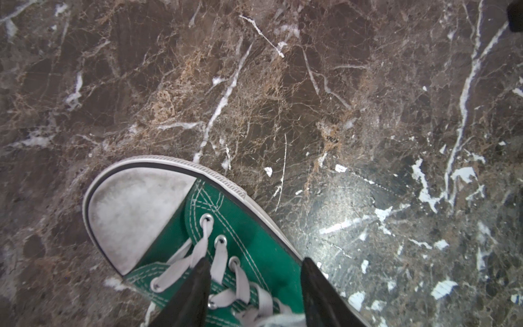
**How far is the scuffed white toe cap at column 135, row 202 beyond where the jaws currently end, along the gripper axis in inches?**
~1.2 inches

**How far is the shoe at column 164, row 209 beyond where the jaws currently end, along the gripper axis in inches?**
~1.3 inches

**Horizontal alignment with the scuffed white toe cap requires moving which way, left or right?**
left

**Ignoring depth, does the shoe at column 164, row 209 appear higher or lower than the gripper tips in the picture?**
higher

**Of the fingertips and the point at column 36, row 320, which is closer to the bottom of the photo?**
the point at column 36, row 320

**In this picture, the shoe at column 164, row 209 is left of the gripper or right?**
left

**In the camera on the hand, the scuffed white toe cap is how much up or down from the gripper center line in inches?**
up 0.6 inches

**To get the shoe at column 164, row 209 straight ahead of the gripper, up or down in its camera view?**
up

